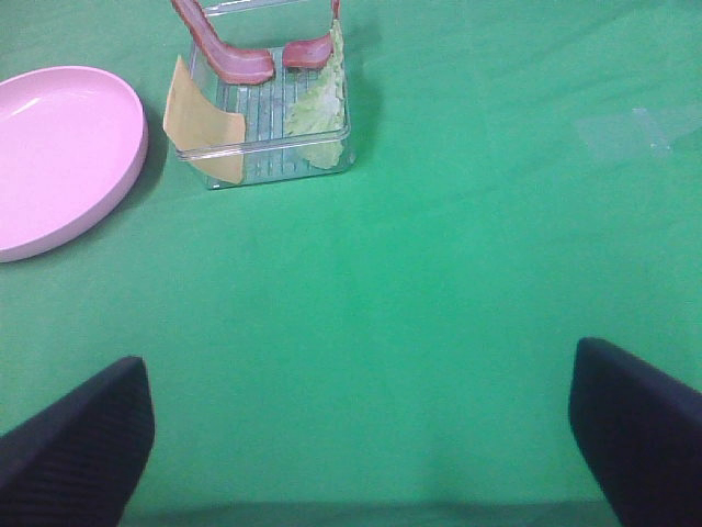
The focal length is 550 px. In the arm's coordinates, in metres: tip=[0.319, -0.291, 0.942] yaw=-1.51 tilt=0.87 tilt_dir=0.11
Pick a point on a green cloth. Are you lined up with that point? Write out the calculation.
Green cloth: pixel (357, 335)
Where the gripper would land, going straight down: (366, 485)
Error right in the picture ≈ -0.004 m
Error up in the picture ≈ 0.089 m
Picture right, in the arm's axes = (cos(yaw), sin(yaw)) = (cos(-1.51), sin(-1.51)) = (0.061, -0.998)
Picture up, in the arm's axes = (-sin(yaw), cos(yaw)) = (0.998, 0.061)
Move = error right · picture right + error up · picture up = -0.004 · (0.061, -0.998) + 0.089 · (0.998, 0.061) = (0.089, 0.009) m
Goal = tip + move = (0.319, -0.291) + (0.089, 0.009) = (0.408, -0.282) m
Distance to move = √(0.089² + 0.009²) = 0.089 m
Lined up (within 0.02 m)? 0.089 ≥ 0.02, so no
